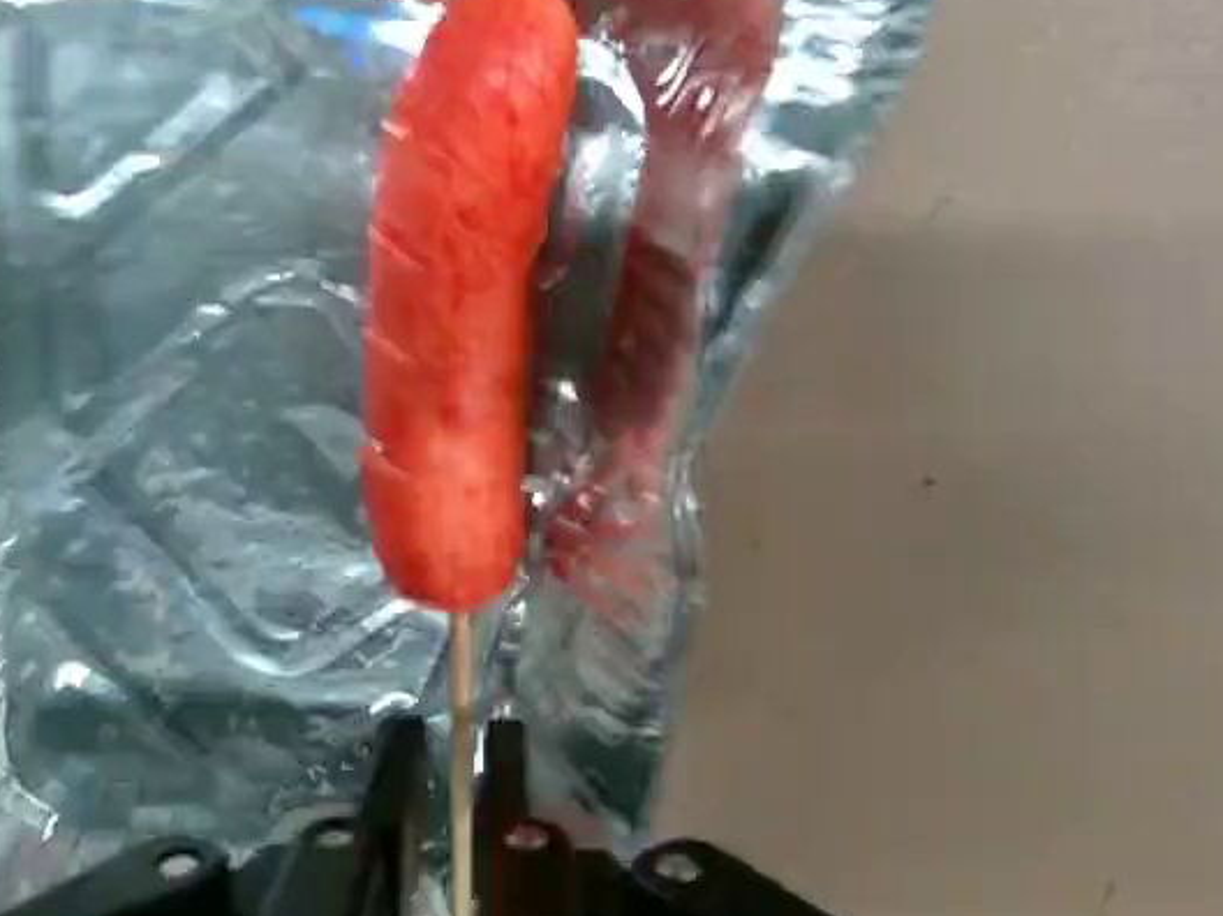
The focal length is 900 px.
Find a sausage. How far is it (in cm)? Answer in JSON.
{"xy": [479, 123], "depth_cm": 11.1}
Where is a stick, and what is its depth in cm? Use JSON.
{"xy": [463, 651], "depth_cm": 16.2}
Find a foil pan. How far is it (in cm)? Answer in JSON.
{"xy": [82, 614], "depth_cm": 18.0}
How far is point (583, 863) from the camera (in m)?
0.11
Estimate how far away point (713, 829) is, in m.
0.20
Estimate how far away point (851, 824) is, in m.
0.20
